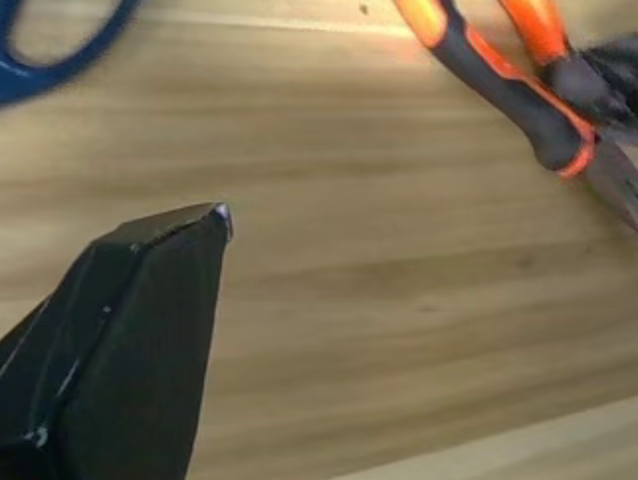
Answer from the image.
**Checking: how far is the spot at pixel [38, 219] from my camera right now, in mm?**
The camera is 204 mm from the spot at pixel [38, 219].

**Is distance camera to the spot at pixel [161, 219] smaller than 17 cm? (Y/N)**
Y

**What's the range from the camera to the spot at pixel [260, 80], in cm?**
Roughly 23.8 cm from the viewpoint.

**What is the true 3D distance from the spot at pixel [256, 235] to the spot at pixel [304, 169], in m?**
Just about 0.025 m.

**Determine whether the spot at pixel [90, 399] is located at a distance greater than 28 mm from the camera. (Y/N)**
Y

